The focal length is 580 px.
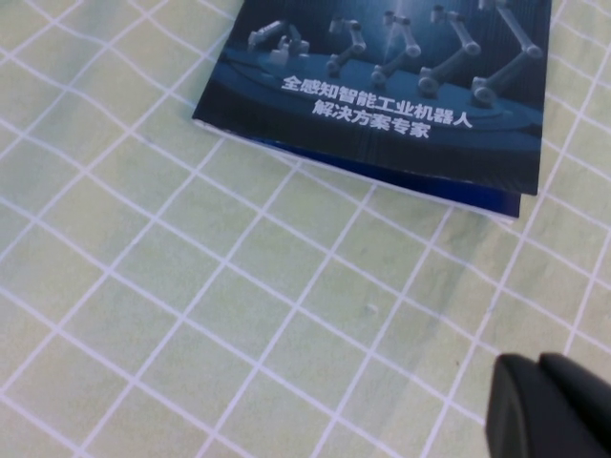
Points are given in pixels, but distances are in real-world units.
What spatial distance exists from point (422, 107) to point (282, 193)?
0.115 meters

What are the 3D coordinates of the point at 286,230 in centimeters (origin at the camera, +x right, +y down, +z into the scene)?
(-1.0, -0.7, 34.8)

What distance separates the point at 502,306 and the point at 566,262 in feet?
0.191

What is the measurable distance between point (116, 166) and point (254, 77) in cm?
10.8

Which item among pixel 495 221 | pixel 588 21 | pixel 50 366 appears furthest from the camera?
pixel 588 21

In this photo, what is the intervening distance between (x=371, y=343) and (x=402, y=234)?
0.074 meters

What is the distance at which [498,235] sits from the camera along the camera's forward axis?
1.226ft

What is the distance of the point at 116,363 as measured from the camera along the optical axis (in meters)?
0.303

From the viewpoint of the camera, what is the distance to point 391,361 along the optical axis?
0.327m

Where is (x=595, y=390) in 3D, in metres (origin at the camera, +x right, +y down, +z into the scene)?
(0.049, 0.025, 0.098)

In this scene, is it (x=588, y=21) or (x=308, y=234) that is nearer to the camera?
(x=308, y=234)

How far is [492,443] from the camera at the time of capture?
11.7 cm

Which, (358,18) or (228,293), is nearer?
(228,293)

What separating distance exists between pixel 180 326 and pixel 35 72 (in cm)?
18.9

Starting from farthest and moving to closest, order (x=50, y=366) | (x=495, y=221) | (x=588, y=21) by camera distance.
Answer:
(x=588, y=21), (x=495, y=221), (x=50, y=366)

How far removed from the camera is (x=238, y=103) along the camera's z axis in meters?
0.374

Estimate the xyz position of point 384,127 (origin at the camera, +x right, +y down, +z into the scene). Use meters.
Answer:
(0.053, -0.075, 0.379)

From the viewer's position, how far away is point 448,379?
1.078 feet

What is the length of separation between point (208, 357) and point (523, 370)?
0.228 metres

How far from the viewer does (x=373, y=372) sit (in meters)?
0.323

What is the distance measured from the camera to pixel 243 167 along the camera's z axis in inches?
14.22

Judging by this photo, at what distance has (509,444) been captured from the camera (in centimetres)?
10.5
